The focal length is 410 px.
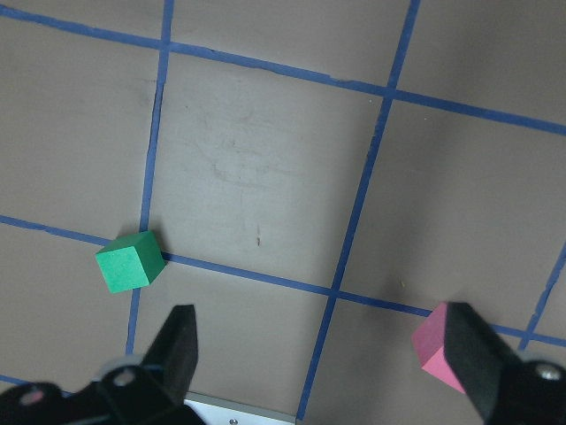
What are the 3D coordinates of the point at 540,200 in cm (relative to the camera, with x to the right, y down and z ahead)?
(27.4, -1.2, 45.2)

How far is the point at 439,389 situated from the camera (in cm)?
53.3

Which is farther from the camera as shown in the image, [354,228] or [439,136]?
[354,228]

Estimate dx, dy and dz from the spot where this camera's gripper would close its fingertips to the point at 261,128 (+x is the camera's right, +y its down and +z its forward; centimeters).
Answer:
(-4.3, -12.8, 29.1)

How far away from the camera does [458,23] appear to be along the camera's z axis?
15.99 inches

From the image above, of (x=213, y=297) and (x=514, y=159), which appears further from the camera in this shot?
(x=213, y=297)

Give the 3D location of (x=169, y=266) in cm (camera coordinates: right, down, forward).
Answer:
(-14.8, 6.7, 50.7)

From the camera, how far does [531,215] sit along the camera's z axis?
45.8cm

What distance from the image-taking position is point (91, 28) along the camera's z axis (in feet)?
1.417

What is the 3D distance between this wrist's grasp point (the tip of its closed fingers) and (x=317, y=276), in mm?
341

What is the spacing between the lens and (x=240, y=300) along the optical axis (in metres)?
0.514

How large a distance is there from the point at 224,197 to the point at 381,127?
0.191 meters

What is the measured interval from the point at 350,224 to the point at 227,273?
0.160m

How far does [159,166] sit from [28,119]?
0.510ft

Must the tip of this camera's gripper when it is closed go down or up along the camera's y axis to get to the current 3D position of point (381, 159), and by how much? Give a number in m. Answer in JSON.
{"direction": "up", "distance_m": 0.095}

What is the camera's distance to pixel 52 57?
44.3cm

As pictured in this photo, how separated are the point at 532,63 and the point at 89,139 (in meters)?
0.476

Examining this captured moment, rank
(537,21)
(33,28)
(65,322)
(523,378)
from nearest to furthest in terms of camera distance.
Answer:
1. (523,378)
2. (537,21)
3. (33,28)
4. (65,322)

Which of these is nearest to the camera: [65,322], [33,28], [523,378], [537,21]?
[523,378]

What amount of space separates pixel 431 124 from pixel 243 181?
212mm

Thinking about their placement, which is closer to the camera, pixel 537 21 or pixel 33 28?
pixel 537 21

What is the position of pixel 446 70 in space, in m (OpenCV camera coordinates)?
(0.158, -0.143, 0.419)

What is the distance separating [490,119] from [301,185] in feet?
0.690

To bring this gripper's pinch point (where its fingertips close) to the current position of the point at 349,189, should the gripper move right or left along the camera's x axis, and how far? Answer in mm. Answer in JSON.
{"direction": "right", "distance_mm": 55}

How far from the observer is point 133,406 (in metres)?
0.087

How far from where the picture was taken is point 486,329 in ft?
0.399

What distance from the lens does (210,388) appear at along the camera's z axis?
55.7cm
